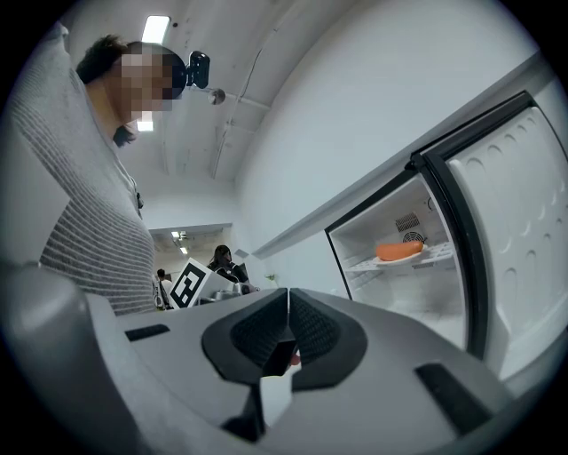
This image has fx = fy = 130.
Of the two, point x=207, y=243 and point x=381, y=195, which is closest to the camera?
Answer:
Point x=381, y=195.
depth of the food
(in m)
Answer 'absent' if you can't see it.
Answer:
About 0.25 m.
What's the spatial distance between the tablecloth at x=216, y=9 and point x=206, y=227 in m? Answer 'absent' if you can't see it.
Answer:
absent
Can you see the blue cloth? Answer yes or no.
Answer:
No.
